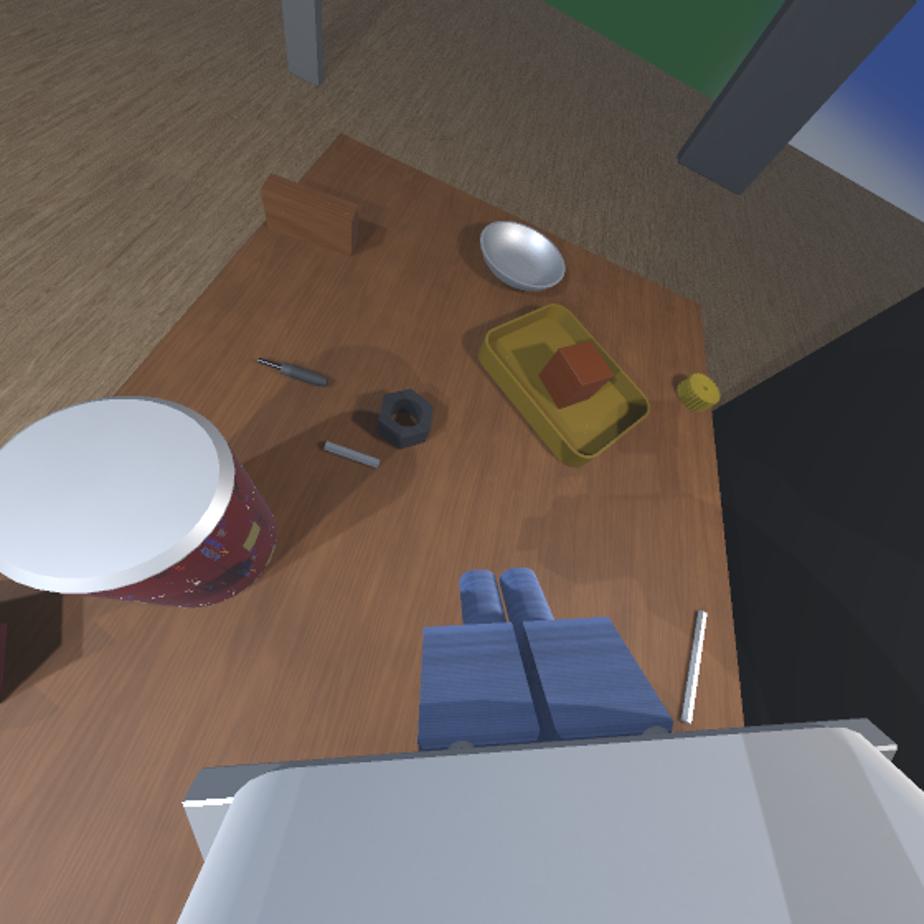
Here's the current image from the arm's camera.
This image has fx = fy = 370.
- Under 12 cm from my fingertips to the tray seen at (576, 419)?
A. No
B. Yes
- A
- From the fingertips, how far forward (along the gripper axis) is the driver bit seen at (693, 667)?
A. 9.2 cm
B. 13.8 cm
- A
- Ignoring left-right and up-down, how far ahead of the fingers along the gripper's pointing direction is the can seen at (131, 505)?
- 0.9 cm
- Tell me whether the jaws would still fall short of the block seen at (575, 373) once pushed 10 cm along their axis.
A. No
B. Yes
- B
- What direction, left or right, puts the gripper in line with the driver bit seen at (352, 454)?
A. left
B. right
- A
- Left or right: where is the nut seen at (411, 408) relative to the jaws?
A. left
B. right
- A
